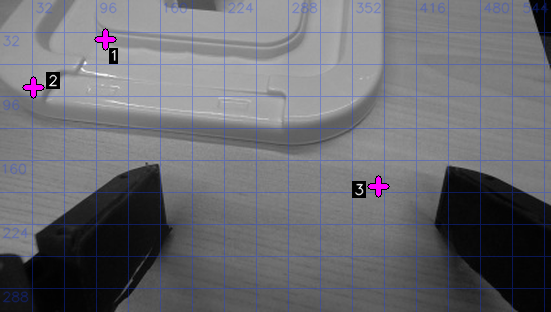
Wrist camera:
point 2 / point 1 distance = 4 cm.
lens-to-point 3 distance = 10 cm.
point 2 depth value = 11 cm.
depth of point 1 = 13 cm.
